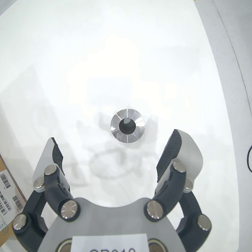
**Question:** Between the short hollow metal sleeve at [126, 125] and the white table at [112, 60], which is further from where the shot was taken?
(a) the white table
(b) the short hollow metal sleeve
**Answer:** a

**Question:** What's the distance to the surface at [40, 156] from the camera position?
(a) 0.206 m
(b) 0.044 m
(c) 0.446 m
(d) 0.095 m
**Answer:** a

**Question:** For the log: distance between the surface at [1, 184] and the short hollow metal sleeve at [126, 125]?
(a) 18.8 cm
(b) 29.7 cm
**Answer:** b

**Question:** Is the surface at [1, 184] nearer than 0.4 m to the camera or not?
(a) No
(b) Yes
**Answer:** b

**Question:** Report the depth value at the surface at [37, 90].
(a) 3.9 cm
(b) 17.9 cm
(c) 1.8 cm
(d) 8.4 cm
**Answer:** b

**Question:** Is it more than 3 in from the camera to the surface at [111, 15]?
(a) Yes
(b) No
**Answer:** a

